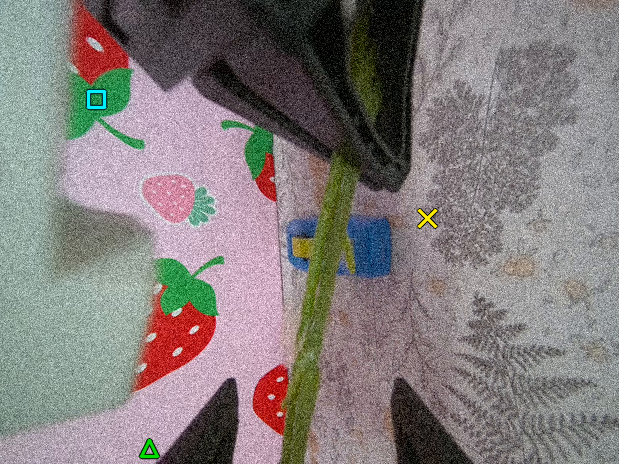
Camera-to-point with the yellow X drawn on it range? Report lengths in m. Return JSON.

{"result_m": 0.203}

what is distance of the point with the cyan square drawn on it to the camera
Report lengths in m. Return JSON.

{"result_m": 0.323}

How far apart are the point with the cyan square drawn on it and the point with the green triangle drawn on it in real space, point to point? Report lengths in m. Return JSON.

{"result_m": 0.422}

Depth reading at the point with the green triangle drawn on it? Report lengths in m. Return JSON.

{"result_m": 0.347}

